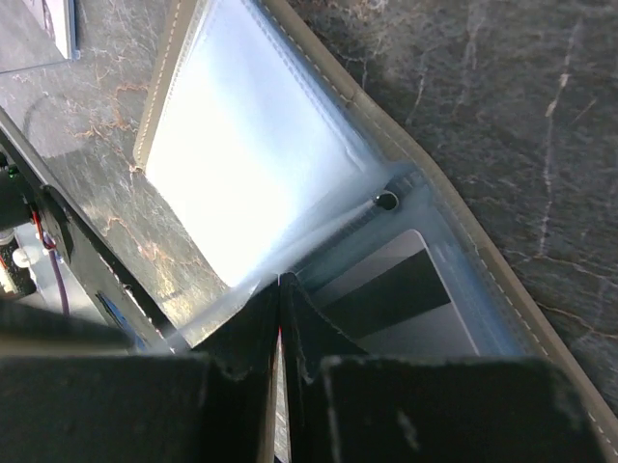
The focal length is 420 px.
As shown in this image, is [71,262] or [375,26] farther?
[71,262]

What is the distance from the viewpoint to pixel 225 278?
0.629 ft

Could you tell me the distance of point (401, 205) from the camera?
4.14 inches

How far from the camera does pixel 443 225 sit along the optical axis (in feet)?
0.325

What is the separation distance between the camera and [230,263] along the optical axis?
0.182 meters

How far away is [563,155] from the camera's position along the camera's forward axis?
77 mm

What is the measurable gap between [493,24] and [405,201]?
0.137ft

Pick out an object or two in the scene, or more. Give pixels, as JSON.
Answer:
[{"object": "clear inner leaf", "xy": [253, 144]}]

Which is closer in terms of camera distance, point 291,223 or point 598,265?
point 598,265

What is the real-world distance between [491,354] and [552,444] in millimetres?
77

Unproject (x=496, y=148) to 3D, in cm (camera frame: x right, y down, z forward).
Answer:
(3.7, -1.7, 8.5)

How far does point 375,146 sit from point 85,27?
0.573 feet

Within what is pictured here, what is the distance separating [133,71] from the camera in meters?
0.179

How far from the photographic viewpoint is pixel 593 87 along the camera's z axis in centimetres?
7.0

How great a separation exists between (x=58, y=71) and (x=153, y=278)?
0.471 feet

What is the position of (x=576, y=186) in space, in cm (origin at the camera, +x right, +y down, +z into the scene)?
(4.8, -0.8, 7.8)

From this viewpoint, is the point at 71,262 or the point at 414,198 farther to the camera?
the point at 71,262

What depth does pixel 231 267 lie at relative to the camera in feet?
0.599
